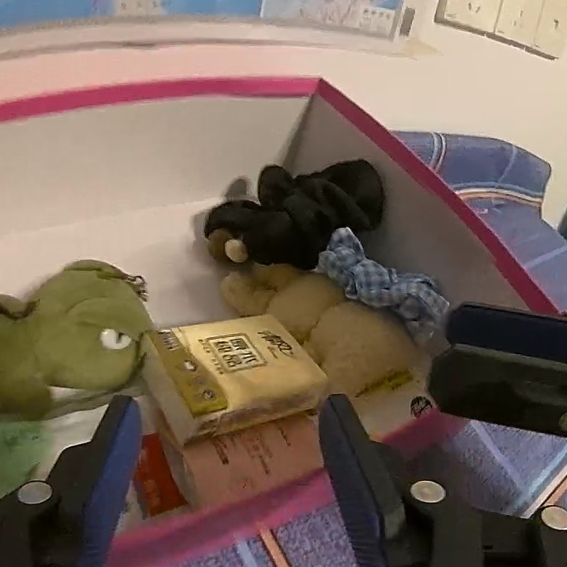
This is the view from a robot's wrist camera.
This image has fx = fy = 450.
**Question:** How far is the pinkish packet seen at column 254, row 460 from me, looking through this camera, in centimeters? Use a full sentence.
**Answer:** From the lens, the pinkish packet seen at column 254, row 460 is about 18.6 centimeters away.

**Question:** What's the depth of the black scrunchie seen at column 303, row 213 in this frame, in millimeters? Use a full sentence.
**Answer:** Relative to the camera, the black scrunchie seen at column 303, row 213 sits at a depth of 252 millimeters.

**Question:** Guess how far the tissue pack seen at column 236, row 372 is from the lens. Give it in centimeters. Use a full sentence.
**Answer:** From where the picture was taken, the tissue pack seen at column 236, row 372 is about 19.3 centimeters away.

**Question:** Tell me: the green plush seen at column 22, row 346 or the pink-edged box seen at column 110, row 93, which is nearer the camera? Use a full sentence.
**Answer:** Checking the green plush seen at column 22, row 346 against the pink-edged box seen at column 110, row 93, the one with less depth is the green plush.

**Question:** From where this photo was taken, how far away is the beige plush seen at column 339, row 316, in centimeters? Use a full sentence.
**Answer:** The distance between the lens and the beige plush seen at column 339, row 316 is 22.7 centimeters.

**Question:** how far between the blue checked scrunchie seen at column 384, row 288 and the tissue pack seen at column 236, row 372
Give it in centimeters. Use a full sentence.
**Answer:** The actual distance between the blue checked scrunchie seen at column 384, row 288 and the tissue pack seen at column 236, row 372 is close to 8.9 centimeters.

